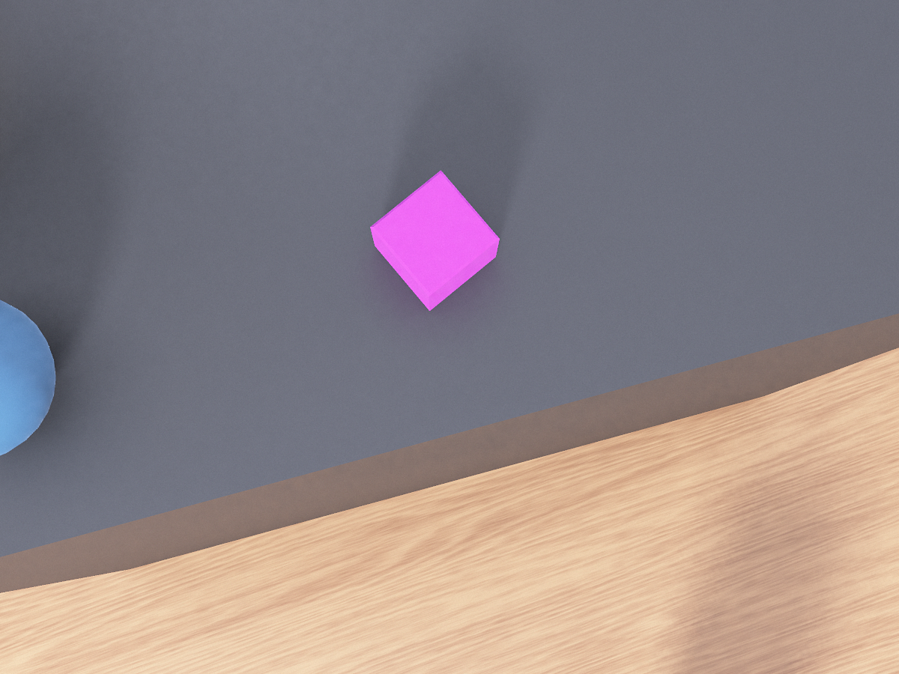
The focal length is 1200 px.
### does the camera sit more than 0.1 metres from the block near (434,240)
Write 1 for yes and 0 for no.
1

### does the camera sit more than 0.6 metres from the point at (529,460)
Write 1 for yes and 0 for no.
1

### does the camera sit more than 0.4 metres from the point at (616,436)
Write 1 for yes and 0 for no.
1

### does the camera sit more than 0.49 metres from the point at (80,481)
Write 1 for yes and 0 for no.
0

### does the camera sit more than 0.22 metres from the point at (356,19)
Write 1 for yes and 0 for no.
1

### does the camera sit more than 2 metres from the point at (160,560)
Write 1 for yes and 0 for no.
0

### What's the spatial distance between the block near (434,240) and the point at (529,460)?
About 0.532 metres apart.

